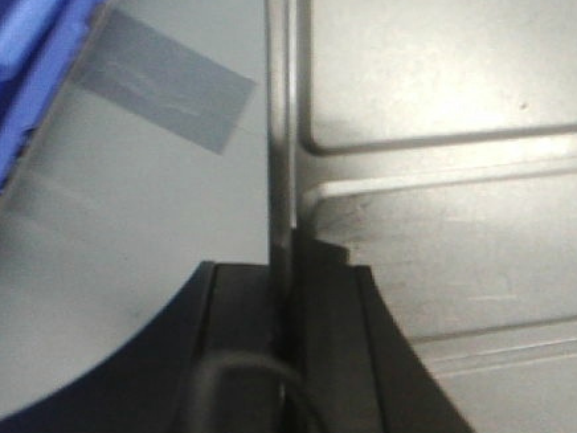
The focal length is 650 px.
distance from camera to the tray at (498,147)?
Close to 5.4 in.

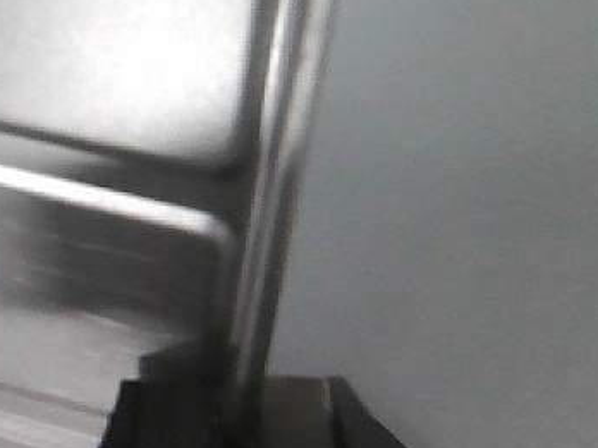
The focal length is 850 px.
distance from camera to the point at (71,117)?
Close to 4.6 in.

